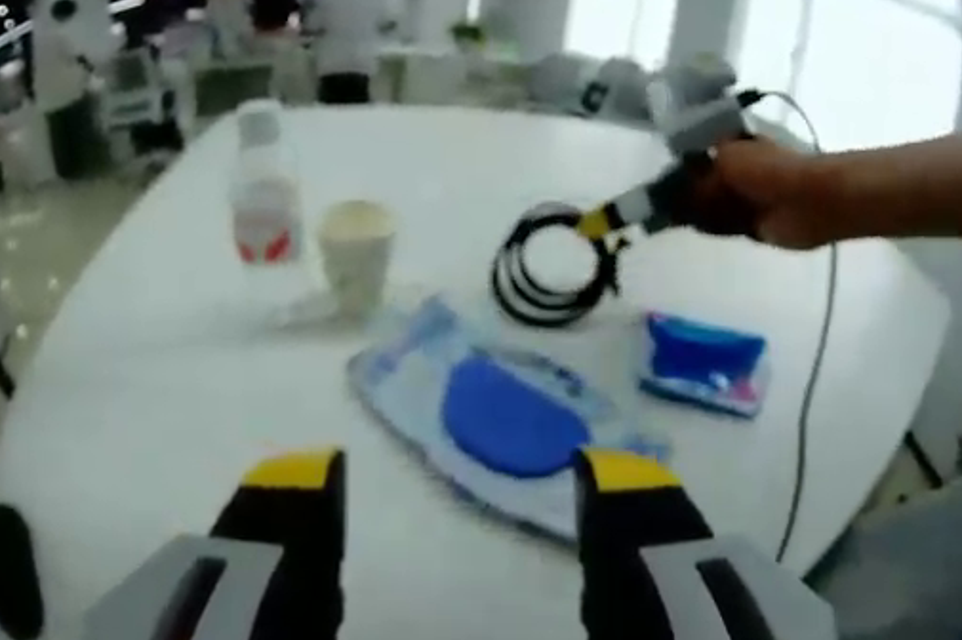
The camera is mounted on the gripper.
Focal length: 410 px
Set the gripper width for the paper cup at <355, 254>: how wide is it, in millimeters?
It measures about 53 mm.
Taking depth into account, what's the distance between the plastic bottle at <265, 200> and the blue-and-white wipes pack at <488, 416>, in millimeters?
Roughly 207 mm in a straight line.
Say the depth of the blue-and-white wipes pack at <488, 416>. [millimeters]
Looks like 255 mm.
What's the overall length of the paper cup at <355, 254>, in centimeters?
Roughly 10 cm.
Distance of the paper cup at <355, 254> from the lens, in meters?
Approximately 0.29 m.
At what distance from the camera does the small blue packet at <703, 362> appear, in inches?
I'd estimate 12 in.
